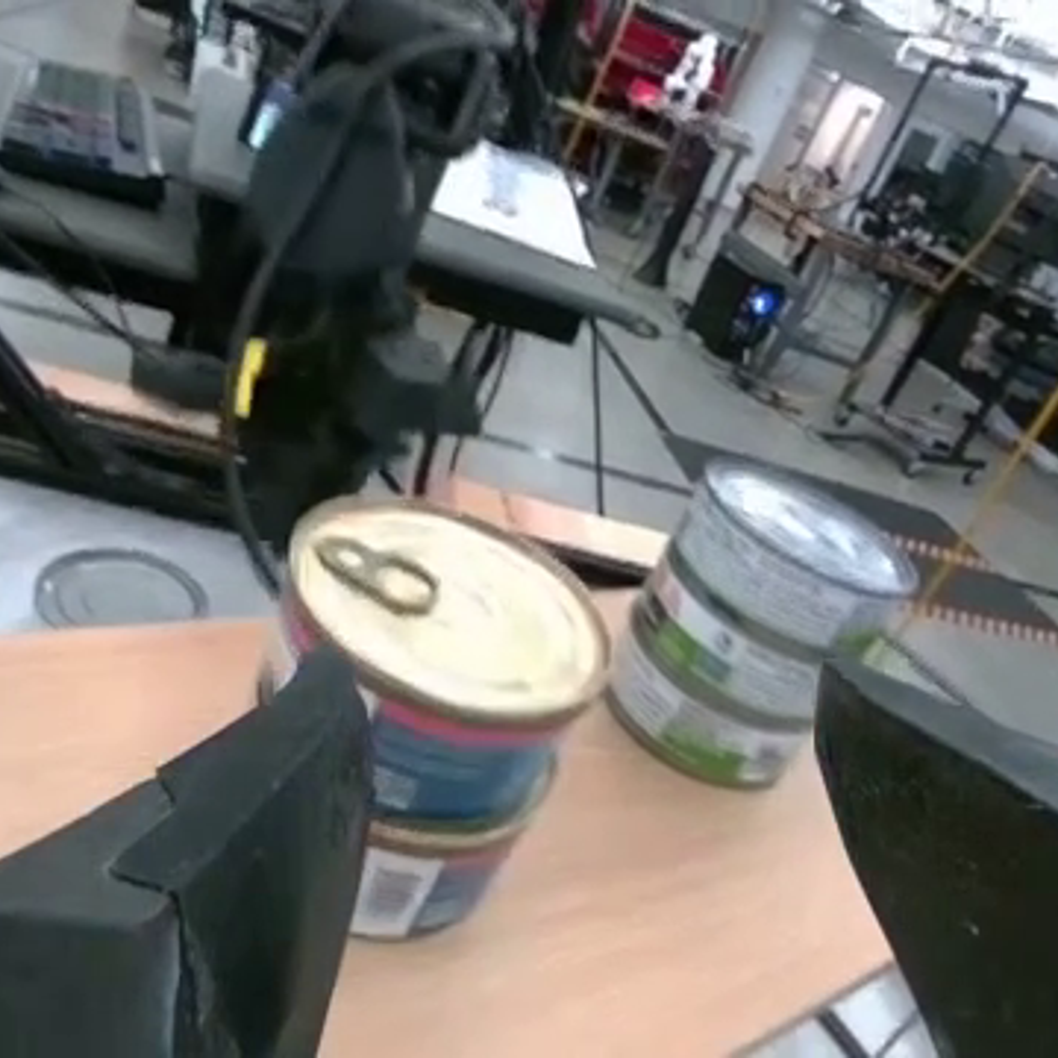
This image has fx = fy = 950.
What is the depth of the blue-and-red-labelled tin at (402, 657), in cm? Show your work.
Real size ≈ 7.7 cm
Endpoints: (275, 629), (593, 701)
Size in pixels = √((593 - 275)² + (701 - 629)²) = 326 px
Distance = focal length · real size / size in pixels = 950 · 7.7 / 326 = 22.4 cm
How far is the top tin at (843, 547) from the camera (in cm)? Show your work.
Real size ≈ 8.4 cm
Endpoints: (710, 473), (916, 587)
Size in pixels = √((916 - 710)² + (587 - 473)²) = 235 px
Distance = focal length · real size / size in pixels = 950 · 8.4 / 235 = 34.0 cm
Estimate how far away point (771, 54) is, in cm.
477.4
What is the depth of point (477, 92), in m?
0.444
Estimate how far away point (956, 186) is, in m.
4.400
